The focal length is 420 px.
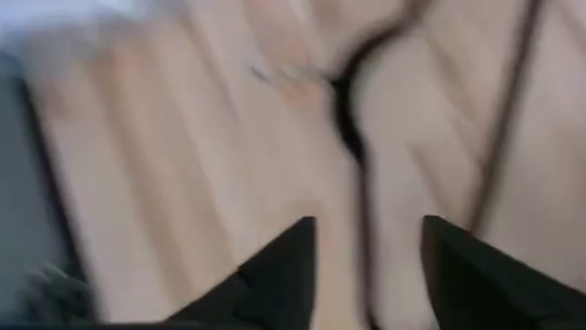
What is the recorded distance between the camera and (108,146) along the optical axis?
44.2 cm

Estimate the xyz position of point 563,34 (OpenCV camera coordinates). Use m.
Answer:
(0.228, -0.111, 0.334)

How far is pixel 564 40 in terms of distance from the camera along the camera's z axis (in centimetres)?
33.3

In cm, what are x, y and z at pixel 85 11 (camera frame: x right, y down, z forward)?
(-17.9, -13.4, 38.7)

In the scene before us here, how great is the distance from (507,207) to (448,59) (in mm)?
137

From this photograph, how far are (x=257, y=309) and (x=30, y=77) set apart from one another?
0.48 m

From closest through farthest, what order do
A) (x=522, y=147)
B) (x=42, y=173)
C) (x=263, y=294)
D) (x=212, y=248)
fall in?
(x=263, y=294) → (x=522, y=147) → (x=212, y=248) → (x=42, y=173)

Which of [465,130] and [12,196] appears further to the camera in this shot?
[12,196]

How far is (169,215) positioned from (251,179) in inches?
3.41

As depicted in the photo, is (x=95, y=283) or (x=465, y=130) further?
(x=95, y=283)

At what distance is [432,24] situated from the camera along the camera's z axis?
0.37m

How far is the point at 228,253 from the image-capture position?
38.8 cm

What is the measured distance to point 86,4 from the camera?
14.96 inches

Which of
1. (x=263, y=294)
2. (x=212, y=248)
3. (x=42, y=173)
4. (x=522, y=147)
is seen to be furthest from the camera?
(x=42, y=173)

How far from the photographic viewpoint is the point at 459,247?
0.08 m

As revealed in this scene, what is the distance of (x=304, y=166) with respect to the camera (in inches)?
14.97

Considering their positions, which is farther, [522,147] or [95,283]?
[95,283]

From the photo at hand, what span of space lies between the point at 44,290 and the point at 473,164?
16.17 inches

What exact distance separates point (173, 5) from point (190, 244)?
241 millimetres

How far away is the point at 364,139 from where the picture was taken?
1.212ft

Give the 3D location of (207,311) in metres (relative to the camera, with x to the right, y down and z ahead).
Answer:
(-0.012, 0.021, 0.063)

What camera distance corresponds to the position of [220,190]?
0.40 metres

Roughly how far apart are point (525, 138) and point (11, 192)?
497 mm
